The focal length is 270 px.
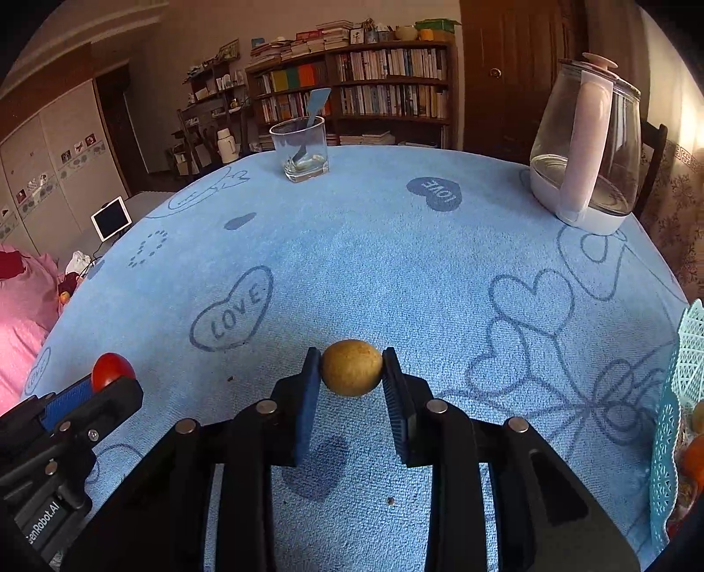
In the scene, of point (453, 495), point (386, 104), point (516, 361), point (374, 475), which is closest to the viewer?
point (453, 495)

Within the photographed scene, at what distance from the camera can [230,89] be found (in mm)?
1986

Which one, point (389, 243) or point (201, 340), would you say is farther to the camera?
point (389, 243)

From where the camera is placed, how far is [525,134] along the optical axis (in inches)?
49.98

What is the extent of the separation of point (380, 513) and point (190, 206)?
0.398 meters

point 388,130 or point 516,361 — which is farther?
point 388,130

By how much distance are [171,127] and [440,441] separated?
166.05 inches

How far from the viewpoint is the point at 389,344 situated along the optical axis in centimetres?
15.7

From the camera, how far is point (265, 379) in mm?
149

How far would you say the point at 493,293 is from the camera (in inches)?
6.64

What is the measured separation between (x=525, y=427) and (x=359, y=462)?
8.2cm

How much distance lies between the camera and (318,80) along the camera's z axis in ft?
5.038

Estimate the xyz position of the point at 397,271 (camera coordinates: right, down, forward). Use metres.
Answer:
(0.035, -0.012, 0.194)

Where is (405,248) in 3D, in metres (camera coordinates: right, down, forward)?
(0.044, -0.031, 0.211)

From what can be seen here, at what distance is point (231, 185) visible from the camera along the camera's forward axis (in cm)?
35.6

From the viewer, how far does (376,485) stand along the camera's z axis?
0.103 m

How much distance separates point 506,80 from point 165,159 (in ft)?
14.432

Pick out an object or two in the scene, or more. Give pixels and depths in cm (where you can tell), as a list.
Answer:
- clear kettle [585, 150]
- round yellow-brown fruit [351, 368]: 10.7 cm
- blue tablecloth [396, 264]: 19.9 cm
- drinking glass [302, 148]
- tomato [112, 370]
- light blue lattice basket [680, 396]
